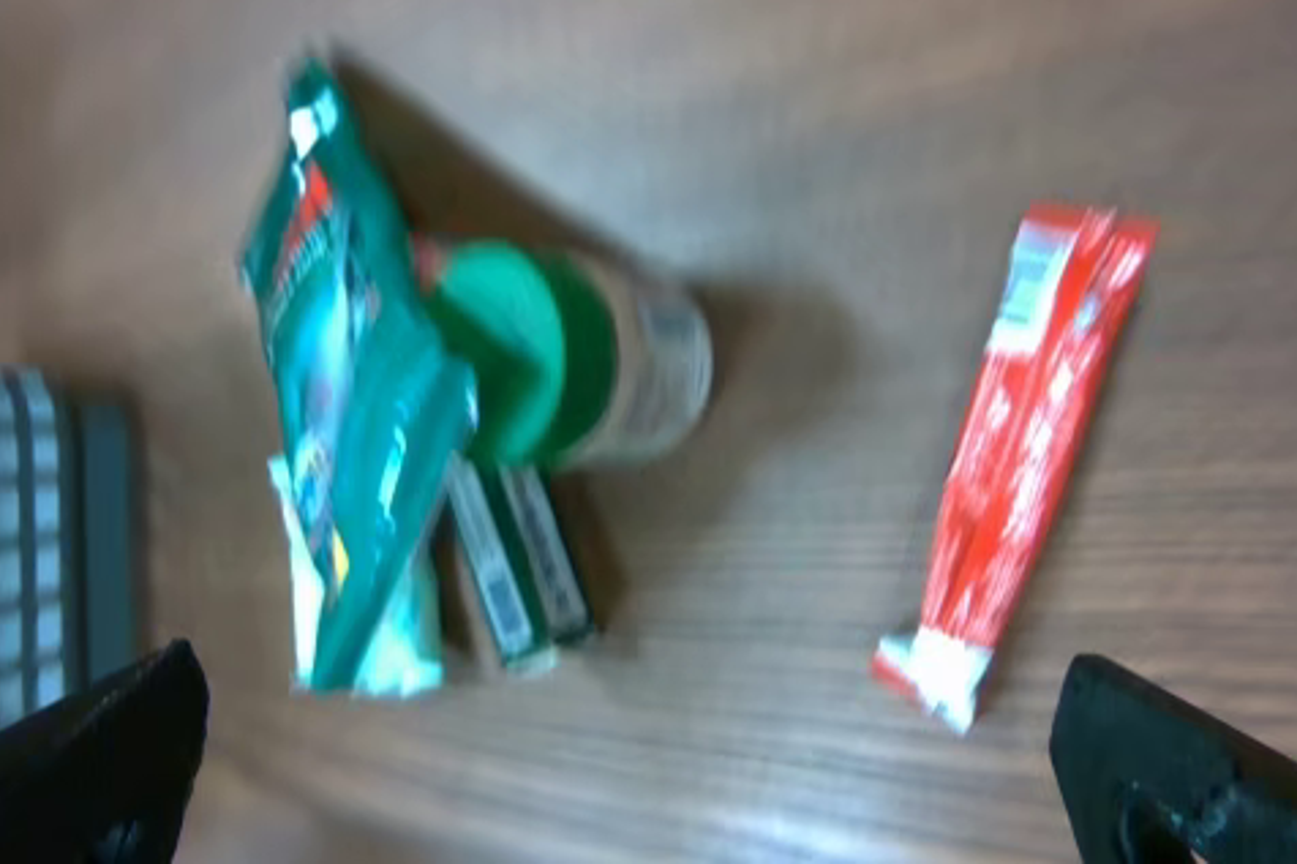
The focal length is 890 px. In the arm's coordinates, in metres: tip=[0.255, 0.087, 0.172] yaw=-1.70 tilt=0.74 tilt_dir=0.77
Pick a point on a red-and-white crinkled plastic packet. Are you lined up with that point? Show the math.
Red-and-white crinkled plastic packet: pixel (1083, 249)
Going straight down, the gripper lands at: (1014, 502)
Error right in the picture: about 0.016 m
Error up in the picture: about 0.070 m
Picture right, in the arm's axes = (cos(yaw), sin(yaw)) = (cos(-1.70), sin(-1.70)) = (-0.129, -0.992)
Picture up, in the arm's axes = (-sin(yaw), cos(yaw)) = (0.992, -0.129)
Move = error right * picture right + error up * picture up = 0.016 * (-0.129, -0.992) + 0.070 * (0.992, -0.129) = (0.067, -0.025) m
New position = tip + move = (0.255, 0.087) + (0.067, -0.025) = (0.322, 0.062) m
Distance to move = sqrt(0.067^2 + (-0.025)^2) = 0.072 m
Lined up (within 0.02 m)? 0.072 >= 0.02, so no
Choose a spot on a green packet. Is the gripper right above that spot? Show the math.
Green packet: pixel (374, 391)
Going straight down, the gripper lands at: (1014, 502)
Error right in the picture: about -0.163 m
Error up in the picture: about 0.029 m
Picture right, in the arm's axes = (cos(yaw), sin(yaw)) = (cos(-1.70), sin(-1.70)) = (-0.129, -0.992)
Picture up, in the arm's axes = (-sin(yaw), cos(yaw)) = (0.992, -0.129)
Move = error right * picture right + error up * picture up = -0.163 * (-0.129, -0.992) + 0.029 * (0.992, -0.129) = (0.050, 0.158) m
New position = tip + move = (0.255, 0.087) + (0.050, 0.158) = (0.305, 0.245) m
Distance to move = sqrt(0.050^2 + 0.158^2) = 0.166 m
Lined up (within 0.02 m)? 0.166 >= 0.02, so no
